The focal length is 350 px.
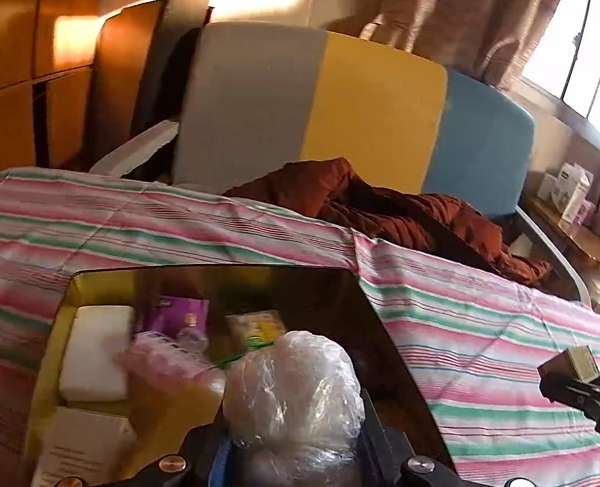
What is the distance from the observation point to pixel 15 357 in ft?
0.758

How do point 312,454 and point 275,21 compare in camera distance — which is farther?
point 275,21

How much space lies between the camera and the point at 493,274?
0.571 metres

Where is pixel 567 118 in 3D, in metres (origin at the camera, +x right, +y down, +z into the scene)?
(1.214, -0.650, 1.188)

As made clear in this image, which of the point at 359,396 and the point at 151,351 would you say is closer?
the point at 359,396

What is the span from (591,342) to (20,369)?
0.852 meters

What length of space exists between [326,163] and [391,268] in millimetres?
292

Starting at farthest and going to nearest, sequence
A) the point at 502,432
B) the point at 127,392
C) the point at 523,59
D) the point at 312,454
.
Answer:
1. the point at 523,59
2. the point at 502,432
3. the point at 127,392
4. the point at 312,454

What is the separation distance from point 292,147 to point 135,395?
0.876 m

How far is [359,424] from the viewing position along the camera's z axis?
9.0cm

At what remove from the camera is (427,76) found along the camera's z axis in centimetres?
94.1

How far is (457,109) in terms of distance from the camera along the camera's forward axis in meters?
0.961

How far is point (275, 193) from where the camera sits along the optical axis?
2.109ft

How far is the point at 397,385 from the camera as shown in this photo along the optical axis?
0.258 metres

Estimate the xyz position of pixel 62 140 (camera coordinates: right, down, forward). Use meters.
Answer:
(-0.841, -0.414, 1.013)

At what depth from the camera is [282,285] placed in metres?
0.348

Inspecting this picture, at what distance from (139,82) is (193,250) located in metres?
0.940

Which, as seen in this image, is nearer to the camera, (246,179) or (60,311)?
(60,311)

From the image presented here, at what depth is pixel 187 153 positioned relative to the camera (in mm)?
1015

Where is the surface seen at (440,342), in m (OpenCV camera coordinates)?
(0.164, 0.110, 0.368)

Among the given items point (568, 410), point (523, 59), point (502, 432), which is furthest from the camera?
point (523, 59)

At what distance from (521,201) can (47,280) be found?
1582 millimetres

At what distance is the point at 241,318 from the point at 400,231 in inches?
16.17
